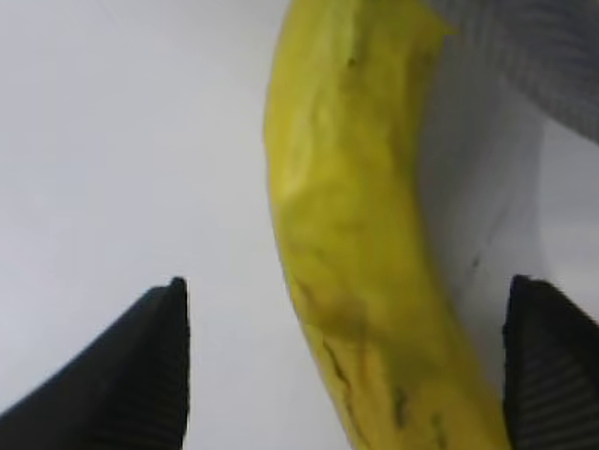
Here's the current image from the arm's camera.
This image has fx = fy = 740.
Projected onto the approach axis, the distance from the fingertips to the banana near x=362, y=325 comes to 19mm.
